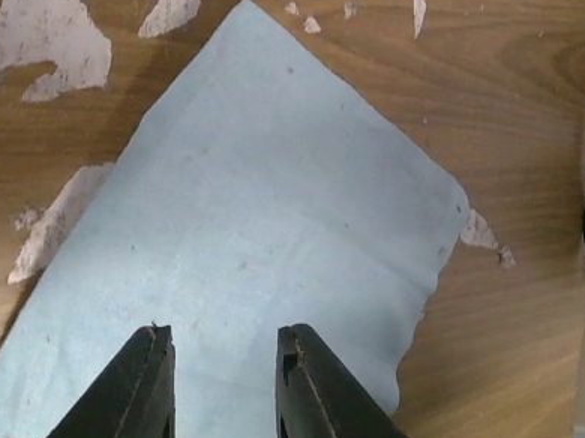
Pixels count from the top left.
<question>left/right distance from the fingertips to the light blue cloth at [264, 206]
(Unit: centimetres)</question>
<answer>1.1 centimetres right</answer>
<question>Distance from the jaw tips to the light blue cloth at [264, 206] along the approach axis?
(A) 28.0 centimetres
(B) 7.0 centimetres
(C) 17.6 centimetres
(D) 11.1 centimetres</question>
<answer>(B)</answer>
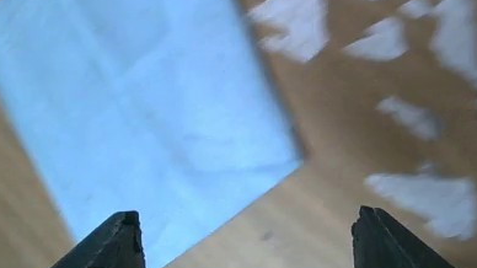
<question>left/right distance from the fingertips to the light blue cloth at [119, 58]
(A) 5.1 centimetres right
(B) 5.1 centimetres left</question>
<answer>(B)</answer>
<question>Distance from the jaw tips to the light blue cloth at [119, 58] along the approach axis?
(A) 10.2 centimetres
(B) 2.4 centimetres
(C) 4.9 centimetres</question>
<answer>(A)</answer>
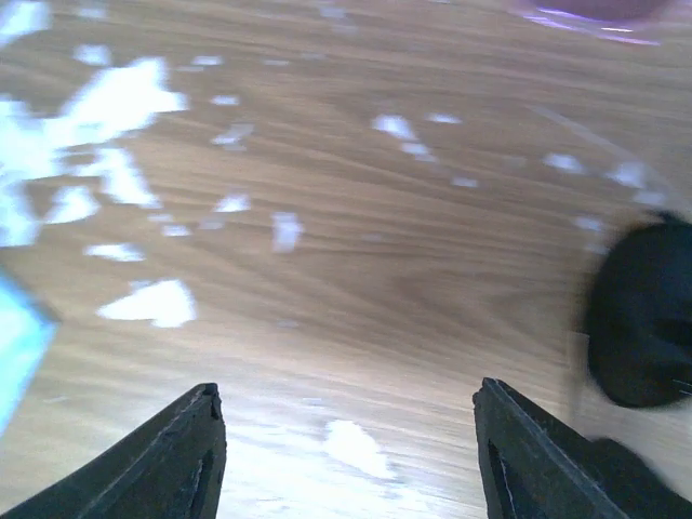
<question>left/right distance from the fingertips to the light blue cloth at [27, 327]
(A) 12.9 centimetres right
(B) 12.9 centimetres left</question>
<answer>(B)</answer>
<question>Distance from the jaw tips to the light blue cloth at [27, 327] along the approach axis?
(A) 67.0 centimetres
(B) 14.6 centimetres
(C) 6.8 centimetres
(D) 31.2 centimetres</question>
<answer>(C)</answer>
